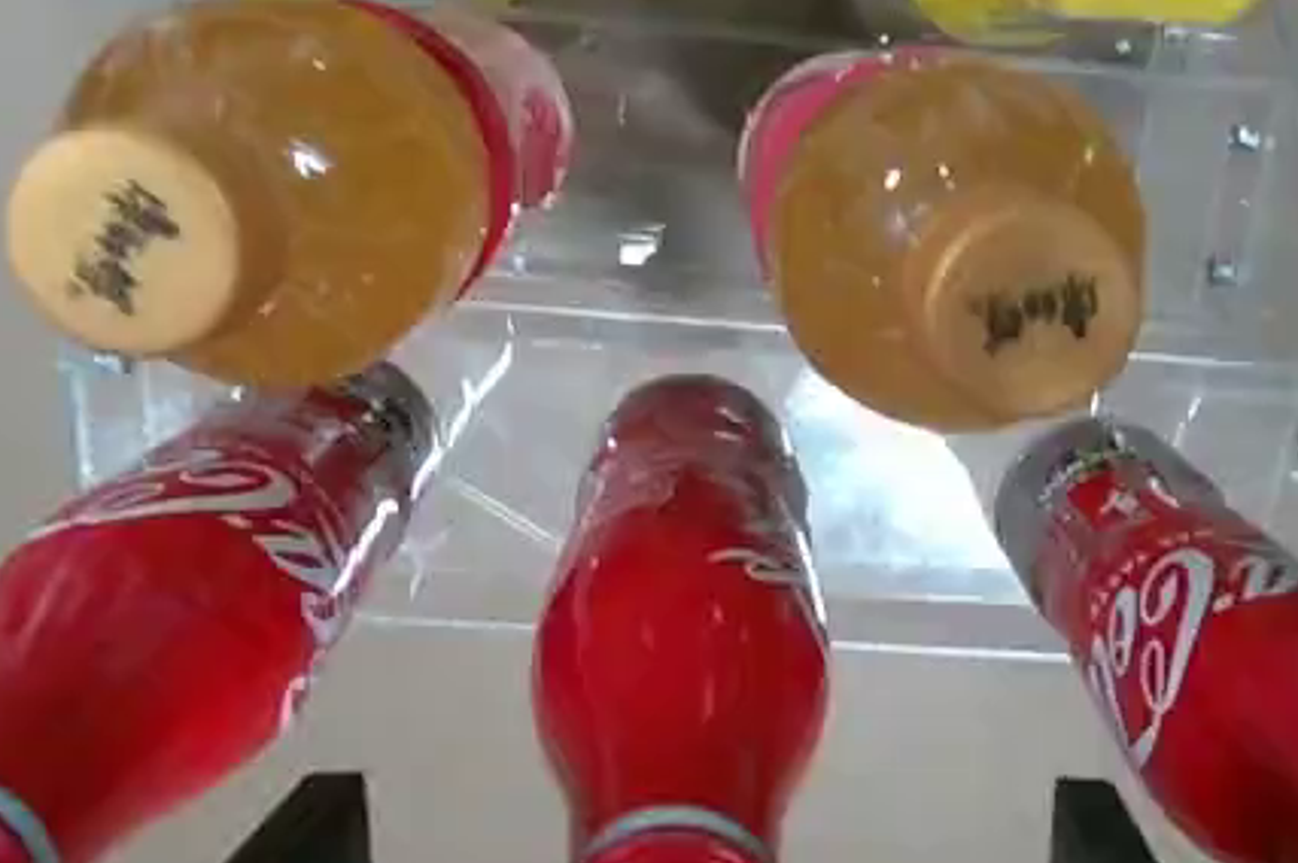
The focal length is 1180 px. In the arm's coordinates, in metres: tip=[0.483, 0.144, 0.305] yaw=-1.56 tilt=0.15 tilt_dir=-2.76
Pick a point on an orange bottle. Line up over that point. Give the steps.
Orange bottle: at (946, 223)
Spot straight below the gripper: (718, 797)
Error right in the image ≈ 0.032 m
Error up in the image ≈ 0.073 m
Image right, in the arm's axes = (cos(yaw), sin(yaw)) = (cos(-1.56), sin(-1.56)) = (0.011, -1.000)
Image up, in the arm's axes = (-sin(yaw), cos(yaw)) = (1.000, 0.011)
Move = error right · image right + error up · image up = 0.032 · (0.011, -1.000) + 0.073 · (1.000, 0.011) = (0.073, -0.031) m
Goal = tip + move = (0.483, 0.144) + (0.073, -0.031) = (0.556, 0.113) m
Distance to move = √(0.073² + (-0.031)²) = 0.079 m
Lined up to begin with (within 0.02 m)? 0.079 ≥ 0.02, so no
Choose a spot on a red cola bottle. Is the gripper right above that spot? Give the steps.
Red cola bottle: at (1272, 718)
Spot straight below the gripper: (718, 797)
Error right in the image ≈ 0.089 m
Error up in the image ≈ -0.009 m (measured in the arm's xy plane; from this camera angle, the point appears above the landing spot)
Image right, in the arm's axes = (cos(yaw), sin(yaw)) = (cos(-1.56), sin(-1.56)) = (0.011, -1.000)
Image up, in the arm's axes = (-sin(yaw), cos(yaw)) = (1.000, 0.011)
Move = error right · image right + error up · image up = 0.089 · (0.011, -1.000) + (-0.009) · (1.000, 0.011) = (-0.008, -0.089) m
Goal = tip + move = (0.483, 0.144) + (-0.008, -0.089) = (0.475, 0.055) m
Distance to move = √((-0.008)² + (-0.089)²) = 0.089 m
Lined up (within 0.02 m)? 0.089 ≥ 0.02, so no
